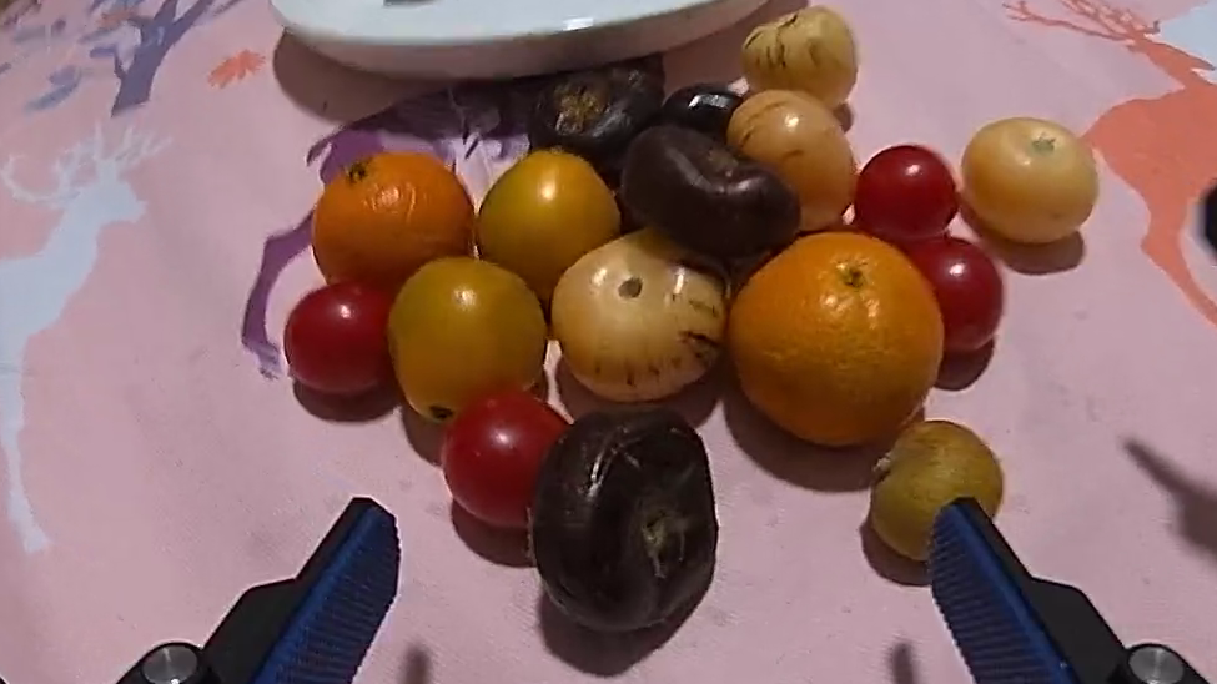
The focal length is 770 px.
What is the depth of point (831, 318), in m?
0.148
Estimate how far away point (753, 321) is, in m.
0.156
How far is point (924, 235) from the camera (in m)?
0.206
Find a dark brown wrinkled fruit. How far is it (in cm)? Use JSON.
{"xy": [627, 531], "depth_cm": 12.5}
